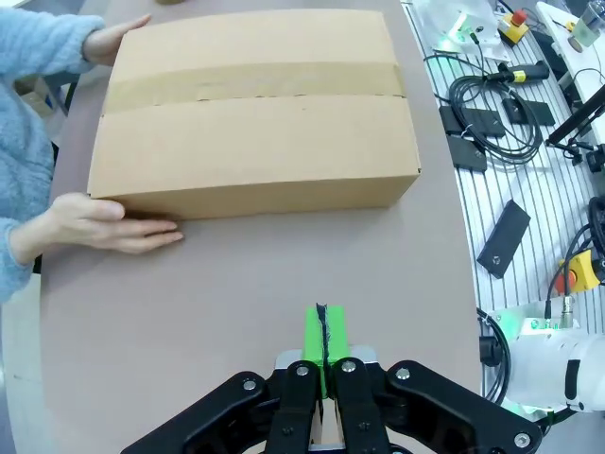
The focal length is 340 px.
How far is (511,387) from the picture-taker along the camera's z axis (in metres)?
0.48

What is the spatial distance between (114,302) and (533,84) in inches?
39.11

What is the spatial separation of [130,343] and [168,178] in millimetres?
215

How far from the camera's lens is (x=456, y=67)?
2.206 feet

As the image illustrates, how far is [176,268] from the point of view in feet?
1.31

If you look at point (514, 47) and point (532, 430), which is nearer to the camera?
point (532, 430)

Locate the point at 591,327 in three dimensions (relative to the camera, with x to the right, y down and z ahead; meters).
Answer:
(0.602, 0.182, 0.530)

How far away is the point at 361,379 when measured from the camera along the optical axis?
10.1 cm

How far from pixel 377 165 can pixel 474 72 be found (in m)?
0.57

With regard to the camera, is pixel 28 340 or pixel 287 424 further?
pixel 28 340

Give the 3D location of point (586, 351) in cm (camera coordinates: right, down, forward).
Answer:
(39.8, 15.6, 35.3)

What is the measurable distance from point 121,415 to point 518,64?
1092 millimetres

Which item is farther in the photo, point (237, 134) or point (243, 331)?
point (243, 331)

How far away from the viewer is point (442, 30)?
665mm

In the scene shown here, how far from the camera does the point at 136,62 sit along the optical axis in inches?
13.72

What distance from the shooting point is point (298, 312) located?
39.4 cm

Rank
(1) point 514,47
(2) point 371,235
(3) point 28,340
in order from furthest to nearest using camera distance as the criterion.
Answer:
(3) point 28,340
(1) point 514,47
(2) point 371,235

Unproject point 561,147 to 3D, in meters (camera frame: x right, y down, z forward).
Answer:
(0.523, -0.196, 0.550)

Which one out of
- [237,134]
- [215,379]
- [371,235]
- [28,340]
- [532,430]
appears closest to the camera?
[532,430]

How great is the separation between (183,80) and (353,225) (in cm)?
26.8

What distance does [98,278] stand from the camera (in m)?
0.39

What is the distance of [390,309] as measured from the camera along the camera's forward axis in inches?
15.76

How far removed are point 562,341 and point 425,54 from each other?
66.1cm
